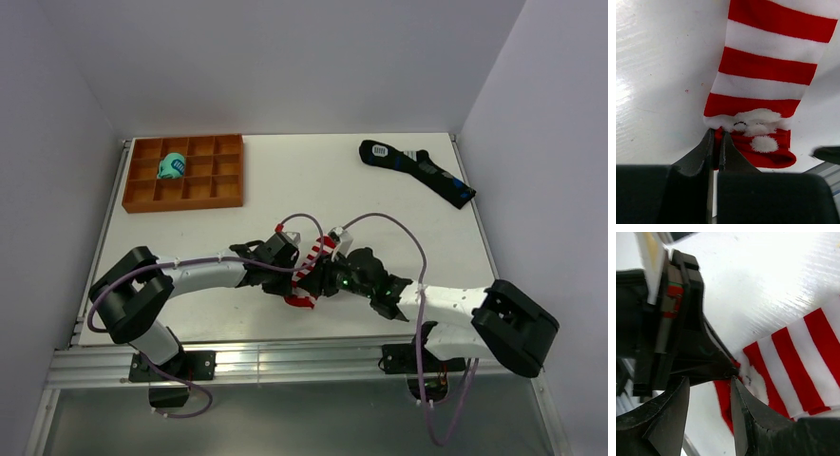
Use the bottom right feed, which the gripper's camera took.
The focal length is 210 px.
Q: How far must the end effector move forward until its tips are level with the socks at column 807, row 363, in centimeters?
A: 3.1
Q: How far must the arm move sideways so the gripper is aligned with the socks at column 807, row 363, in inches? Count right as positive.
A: +3.3
